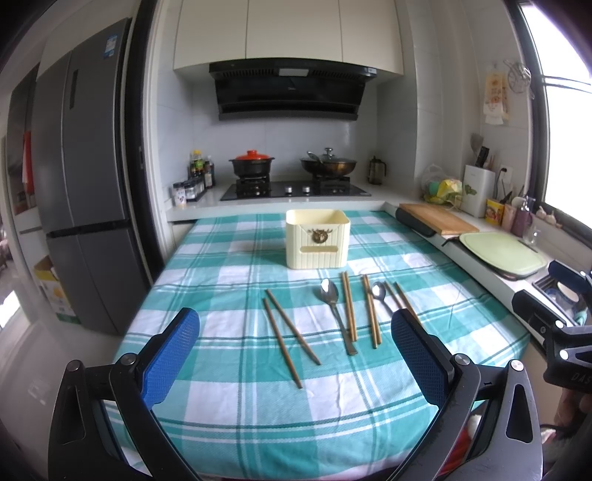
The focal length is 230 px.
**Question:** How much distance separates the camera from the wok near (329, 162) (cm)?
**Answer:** Approximately 109.9 cm.

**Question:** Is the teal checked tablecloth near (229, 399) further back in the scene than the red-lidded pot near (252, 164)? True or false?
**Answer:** False.

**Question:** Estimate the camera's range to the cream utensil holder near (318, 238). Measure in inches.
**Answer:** Maybe 22.1 in.

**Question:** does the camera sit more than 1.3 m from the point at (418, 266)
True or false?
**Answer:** False.

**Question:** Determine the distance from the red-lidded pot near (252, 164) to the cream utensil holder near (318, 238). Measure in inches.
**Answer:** Best guess: 29.0 in.

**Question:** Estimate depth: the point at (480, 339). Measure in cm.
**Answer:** It's about 31.8 cm away.

